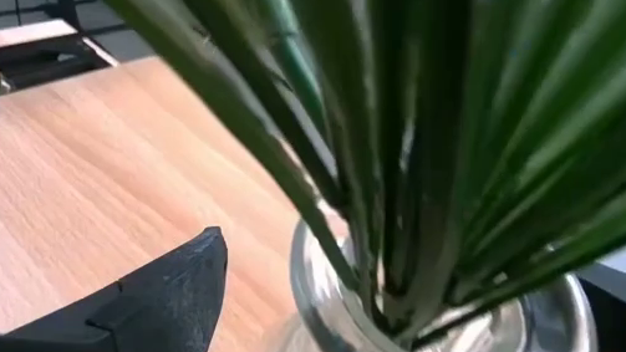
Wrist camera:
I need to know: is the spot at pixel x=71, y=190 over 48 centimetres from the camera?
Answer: no
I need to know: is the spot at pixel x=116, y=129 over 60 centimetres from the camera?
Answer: no
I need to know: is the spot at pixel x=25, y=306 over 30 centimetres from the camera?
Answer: no
